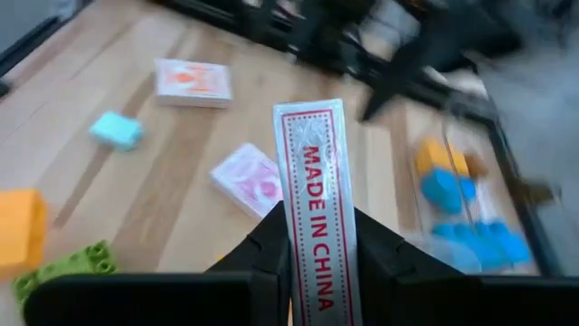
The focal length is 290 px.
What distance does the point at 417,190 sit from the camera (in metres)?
0.431

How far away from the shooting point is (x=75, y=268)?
0.232m

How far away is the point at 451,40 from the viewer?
153 mm

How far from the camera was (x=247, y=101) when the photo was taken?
42.5 centimetres

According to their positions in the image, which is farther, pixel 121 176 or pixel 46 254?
pixel 121 176

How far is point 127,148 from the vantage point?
32.0 cm

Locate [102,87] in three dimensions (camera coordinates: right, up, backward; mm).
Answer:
(-228, 94, -358)

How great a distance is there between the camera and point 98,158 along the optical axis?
0.308 meters

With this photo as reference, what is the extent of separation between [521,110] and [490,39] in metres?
3.068

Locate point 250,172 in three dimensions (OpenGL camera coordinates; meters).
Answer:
(-0.045, -0.010, -0.338)

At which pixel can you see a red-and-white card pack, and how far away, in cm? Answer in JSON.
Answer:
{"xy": [312, 208], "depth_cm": 7.7}

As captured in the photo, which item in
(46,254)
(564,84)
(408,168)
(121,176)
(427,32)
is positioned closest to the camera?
(427,32)

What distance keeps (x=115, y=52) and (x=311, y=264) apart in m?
0.438

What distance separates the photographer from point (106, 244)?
25.5 cm

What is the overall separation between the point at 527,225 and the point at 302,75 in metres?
0.429

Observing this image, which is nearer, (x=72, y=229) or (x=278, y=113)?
(x=278, y=113)

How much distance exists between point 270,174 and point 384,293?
284 mm

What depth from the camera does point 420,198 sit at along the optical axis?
0.424 m
